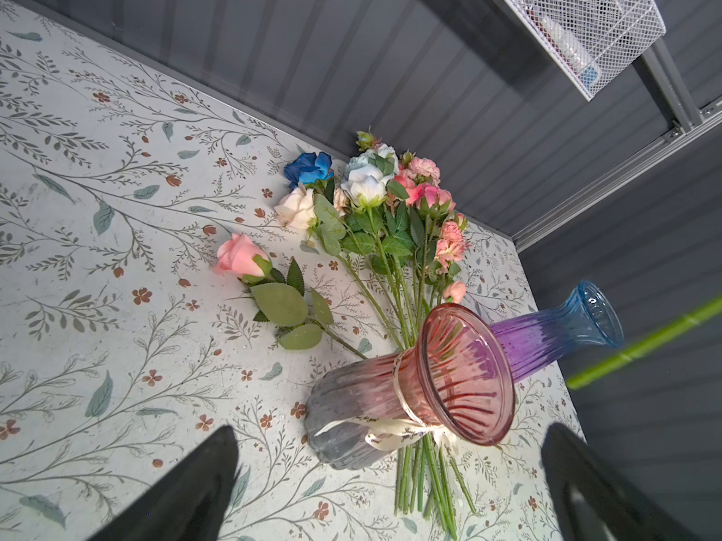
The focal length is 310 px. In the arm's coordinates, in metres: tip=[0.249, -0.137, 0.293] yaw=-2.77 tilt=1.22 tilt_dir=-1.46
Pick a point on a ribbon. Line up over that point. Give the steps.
Ribbon: at (397, 425)
Where the gripper would land: (205, 501)
Gap right in the image ~ 0.098 m
Gap up in the image ~ 0.040 m
Image right, in the arm's axes = (cos(yaw), sin(yaw)) = (cos(-2.77), sin(-2.77)) = (-0.932, -0.363)
Image up, in the arm's axes = (-sin(yaw), cos(yaw)) = (0.363, -0.932)
Move = gap right * image right + gap up * image up = 0.098 * (-0.932, -0.363) + 0.040 * (0.363, -0.932) = (-0.077, -0.073) m
Target = tip + move = (0.249, -0.137) + (-0.077, -0.073) = (0.172, -0.210) m
Length of the move = sqrt((-0.077)**2 + (-0.073)**2) = 0.106 m
Lined up before moving (within 0.02 m)? 0.106 >= 0.02, so no
